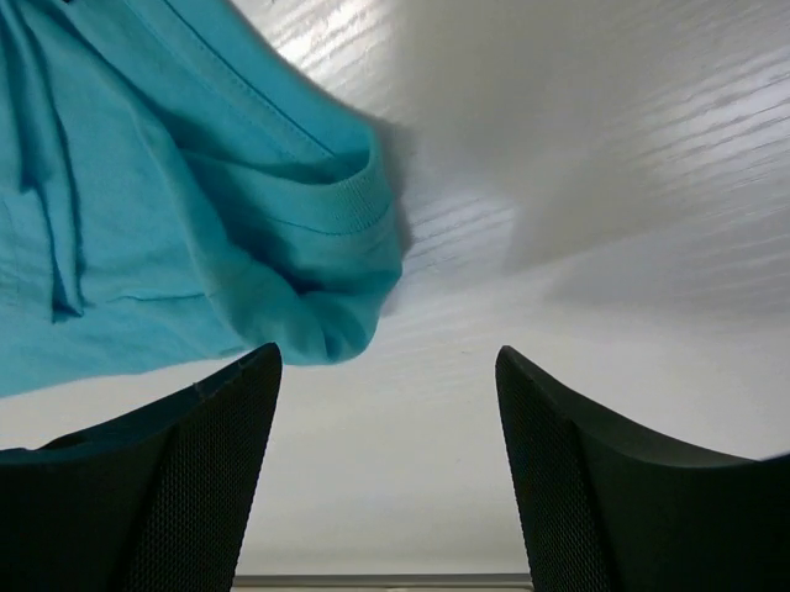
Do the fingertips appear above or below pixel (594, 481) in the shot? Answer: above
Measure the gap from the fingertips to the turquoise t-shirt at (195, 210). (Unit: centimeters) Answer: 7.3 cm
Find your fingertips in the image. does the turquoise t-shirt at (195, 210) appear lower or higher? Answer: higher
